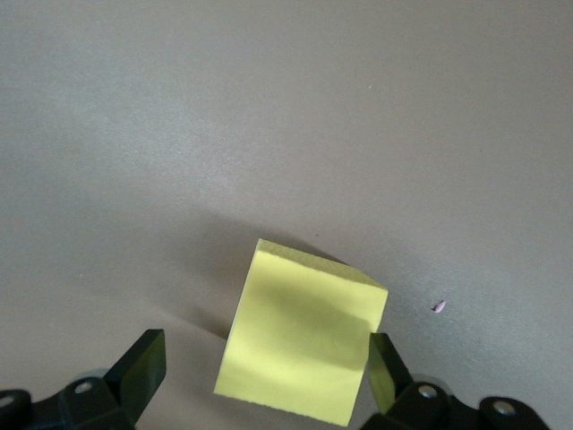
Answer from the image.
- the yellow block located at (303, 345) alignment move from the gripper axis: Right 0.6 inches / up 0.4 inches
